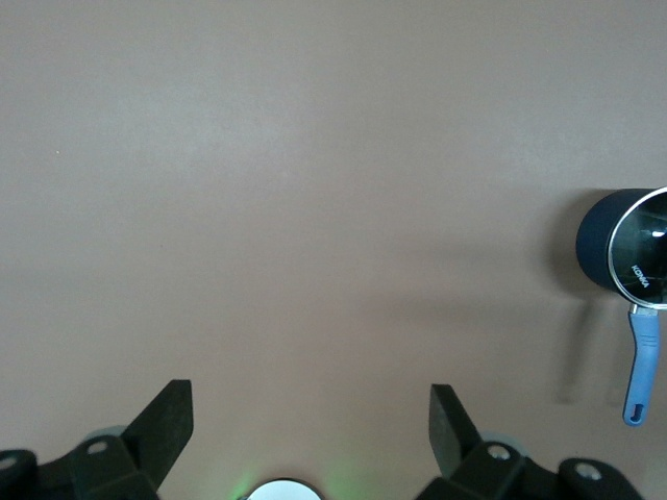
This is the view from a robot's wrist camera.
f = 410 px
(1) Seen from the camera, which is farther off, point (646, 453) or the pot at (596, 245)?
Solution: Point (646, 453).
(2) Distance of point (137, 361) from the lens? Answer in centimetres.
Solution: 67.0 centimetres.
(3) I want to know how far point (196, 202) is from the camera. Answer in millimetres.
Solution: 623 millimetres.
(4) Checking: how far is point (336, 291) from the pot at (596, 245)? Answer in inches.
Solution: 15.2 inches.
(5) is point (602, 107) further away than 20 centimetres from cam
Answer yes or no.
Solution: Yes.
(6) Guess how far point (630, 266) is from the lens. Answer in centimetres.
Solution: 56.4 centimetres.
